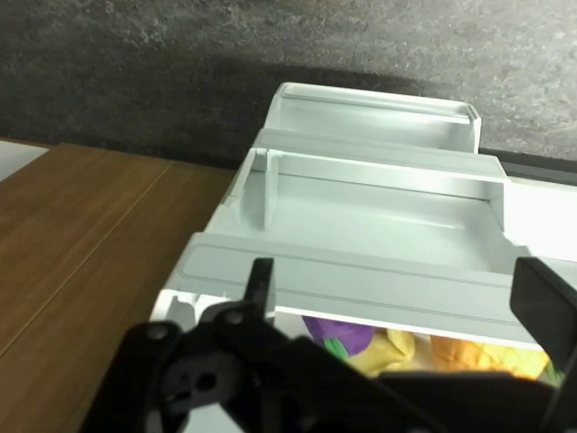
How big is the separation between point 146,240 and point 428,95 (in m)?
0.85

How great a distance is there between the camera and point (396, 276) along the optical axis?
40.9 cm

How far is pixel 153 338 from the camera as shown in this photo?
106mm

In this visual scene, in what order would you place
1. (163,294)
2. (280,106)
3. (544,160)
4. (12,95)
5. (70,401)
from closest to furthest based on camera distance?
(163,294), (70,401), (280,106), (544,160), (12,95)

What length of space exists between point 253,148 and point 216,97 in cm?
76.9

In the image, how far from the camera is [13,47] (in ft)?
4.70

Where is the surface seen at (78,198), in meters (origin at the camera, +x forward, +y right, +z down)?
(1.155, -0.538, -0.047)

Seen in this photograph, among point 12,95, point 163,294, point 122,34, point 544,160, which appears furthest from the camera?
point 12,95

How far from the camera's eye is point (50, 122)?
5.099 ft

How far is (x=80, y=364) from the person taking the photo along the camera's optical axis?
2.283ft

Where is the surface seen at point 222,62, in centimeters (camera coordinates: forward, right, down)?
(133.2, -19.6, -46.0)

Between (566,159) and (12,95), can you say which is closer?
(566,159)

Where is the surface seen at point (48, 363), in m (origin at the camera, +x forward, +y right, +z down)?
(0.692, -0.368, 0.226)

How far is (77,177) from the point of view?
1254mm

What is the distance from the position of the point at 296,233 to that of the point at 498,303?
1.352 feet

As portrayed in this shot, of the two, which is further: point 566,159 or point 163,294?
point 566,159

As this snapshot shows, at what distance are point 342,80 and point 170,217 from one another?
0.63 m

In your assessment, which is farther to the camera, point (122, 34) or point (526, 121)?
point (122, 34)

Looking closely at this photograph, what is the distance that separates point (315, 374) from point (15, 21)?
5.477ft

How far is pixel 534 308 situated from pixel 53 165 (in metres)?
1.41

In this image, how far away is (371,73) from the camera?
1.25 m

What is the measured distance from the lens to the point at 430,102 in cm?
101.3

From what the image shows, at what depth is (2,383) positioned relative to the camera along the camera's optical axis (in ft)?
2.15
